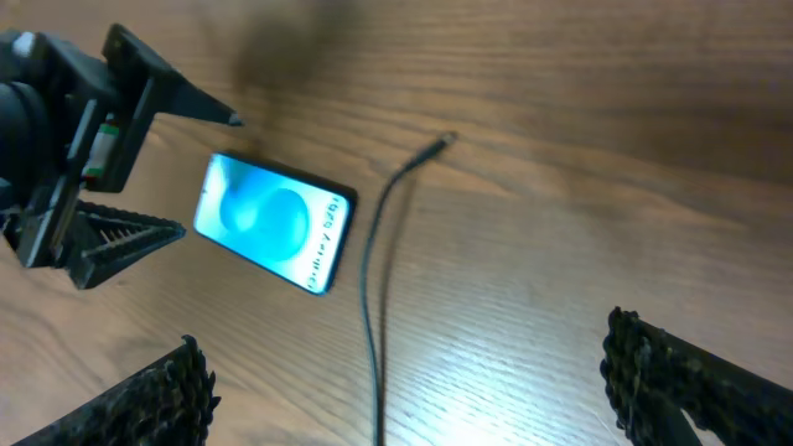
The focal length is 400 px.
Query: How far is the phone near x=274, y=212 beyond where the jaws currently end, along the gripper axis?
Result: Still 212 mm.
Query: how much do we shift the wrist sideways to center the fingers on the phone near x=274, y=212
Result: It's 92 mm to the left.
